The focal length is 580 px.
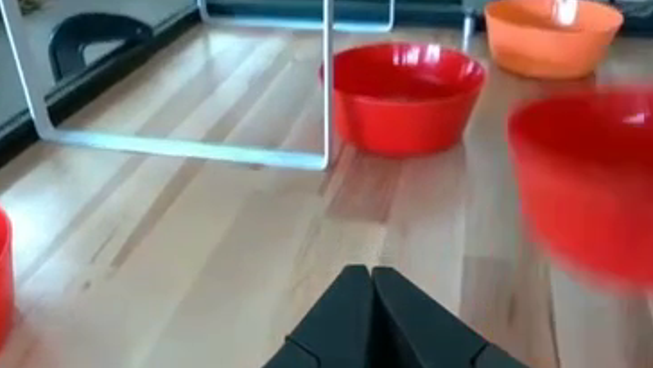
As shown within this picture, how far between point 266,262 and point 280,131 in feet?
0.501

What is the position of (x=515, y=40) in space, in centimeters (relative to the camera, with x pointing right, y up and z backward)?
(16.2, 12.3, -50.3)

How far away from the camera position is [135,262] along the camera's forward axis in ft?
1.014

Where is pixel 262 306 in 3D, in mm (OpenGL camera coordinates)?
(-31, -59, -280)

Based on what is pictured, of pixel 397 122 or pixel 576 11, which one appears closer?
pixel 397 122

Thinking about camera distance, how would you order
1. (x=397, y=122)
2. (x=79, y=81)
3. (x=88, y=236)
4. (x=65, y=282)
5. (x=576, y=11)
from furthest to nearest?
(x=576, y=11) → (x=79, y=81) → (x=397, y=122) → (x=88, y=236) → (x=65, y=282)

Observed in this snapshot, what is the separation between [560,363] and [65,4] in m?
3.640

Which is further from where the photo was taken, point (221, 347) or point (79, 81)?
point (79, 81)

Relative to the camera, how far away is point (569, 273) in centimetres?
29.4

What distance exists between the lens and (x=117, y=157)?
41.0 cm

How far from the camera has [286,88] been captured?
20.03 inches

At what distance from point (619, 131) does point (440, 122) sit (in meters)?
0.162

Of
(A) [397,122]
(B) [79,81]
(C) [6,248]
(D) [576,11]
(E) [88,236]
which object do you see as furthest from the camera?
(D) [576,11]

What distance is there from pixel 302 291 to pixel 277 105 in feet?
0.743

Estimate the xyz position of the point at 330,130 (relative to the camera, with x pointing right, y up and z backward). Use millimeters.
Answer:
(3, 34, -378)

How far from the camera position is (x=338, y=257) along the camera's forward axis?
31.0cm

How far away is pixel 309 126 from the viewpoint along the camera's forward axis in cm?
44.5

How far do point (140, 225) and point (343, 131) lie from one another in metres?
0.154

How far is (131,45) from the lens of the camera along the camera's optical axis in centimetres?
56.1

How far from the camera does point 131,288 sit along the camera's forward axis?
0.292m

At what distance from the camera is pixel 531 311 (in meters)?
0.272

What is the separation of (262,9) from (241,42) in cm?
8.2

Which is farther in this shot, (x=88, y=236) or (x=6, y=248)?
(x=88, y=236)
